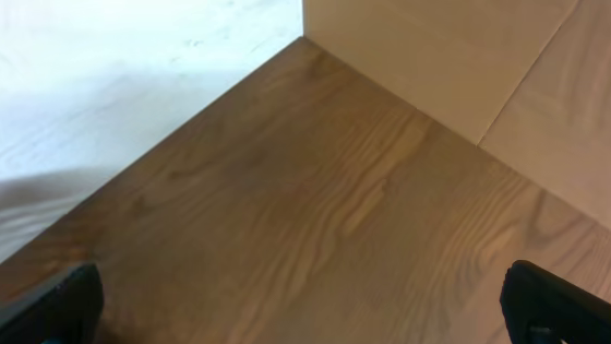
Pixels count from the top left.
[request] what is the distance from camera to the surface at (211, 60) minus the distance to the surface at (284, 301)
Use mm.
[reply] 105 mm.
[request] what is distance of the surface at (277, 198) to the camera
Use mm.
[reply] 568 mm.
[request] At what distance from the camera does the surface at (399, 293) appear, in mm?
[reply] 493 mm.
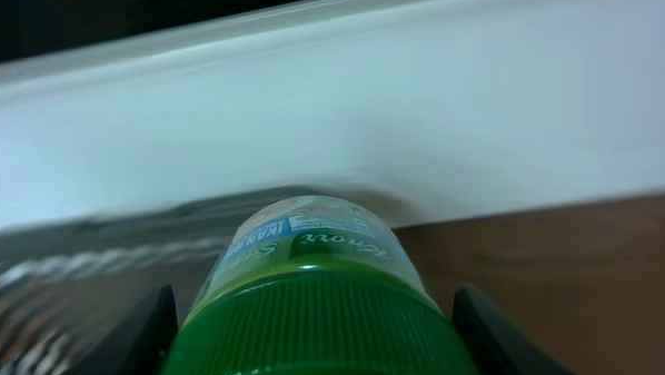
[request] what is distance of the surface at (188, 154) to the camera
Use mm.
[reply] 487 mm.
[request] At what distance from the camera does the surface at (363, 66) appear, in mm?
[reply] 410 mm.
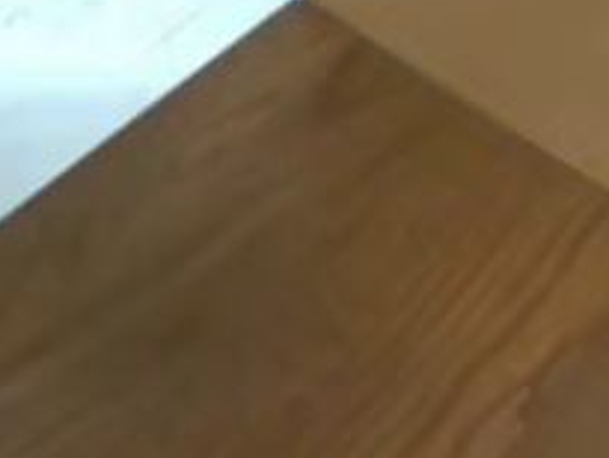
[request] what is distance of the surface at (120, 1) to the camera
Use mm.
[reply] 637 mm.
[request] At what distance from the camera does the surface at (319, 295) appear, in mm?
[reply] 612 mm.
